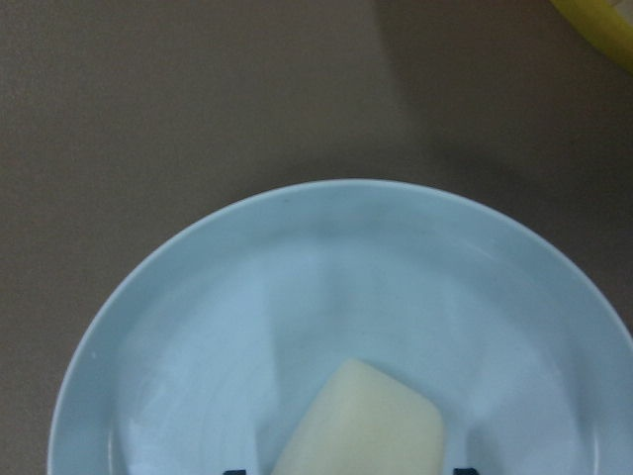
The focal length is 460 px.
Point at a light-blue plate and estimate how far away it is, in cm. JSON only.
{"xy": [346, 268], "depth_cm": 14.8}
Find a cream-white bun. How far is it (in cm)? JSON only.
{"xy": [361, 421], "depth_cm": 13.4}
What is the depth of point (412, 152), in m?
0.150
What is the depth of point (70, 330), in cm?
15.7
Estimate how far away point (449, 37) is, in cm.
14.8
